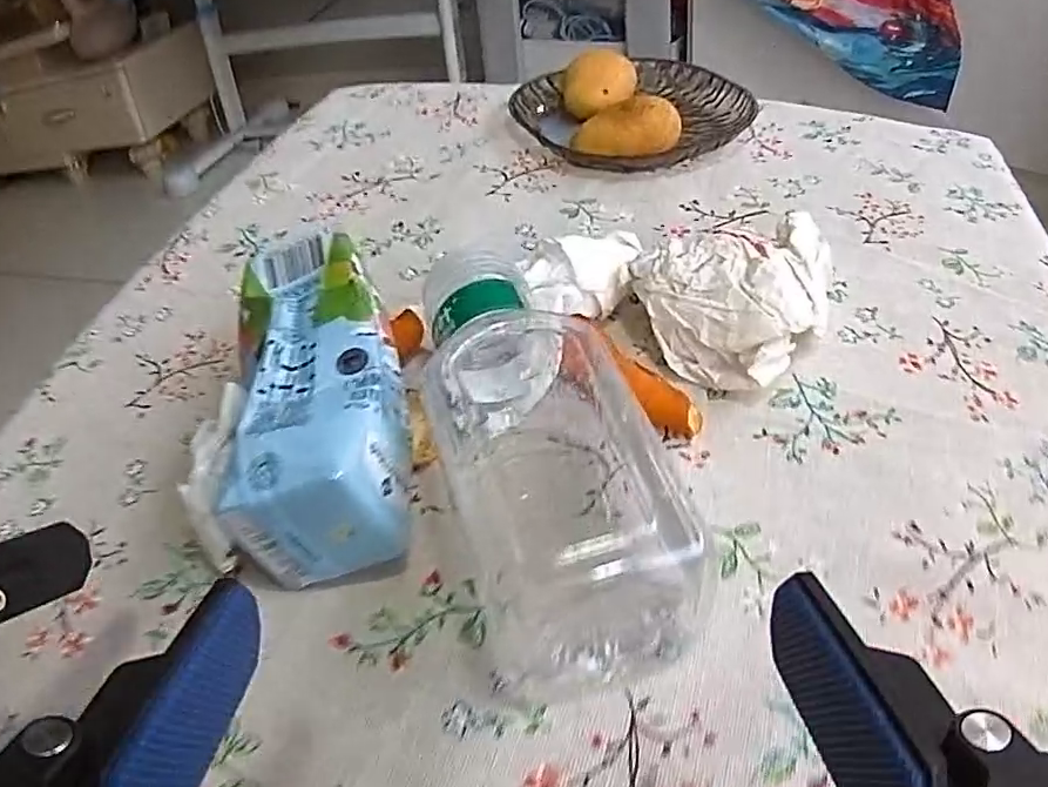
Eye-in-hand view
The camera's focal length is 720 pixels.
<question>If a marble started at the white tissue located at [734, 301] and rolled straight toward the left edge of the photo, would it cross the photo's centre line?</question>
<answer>yes</answer>
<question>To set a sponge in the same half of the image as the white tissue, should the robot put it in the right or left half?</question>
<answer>right</answer>
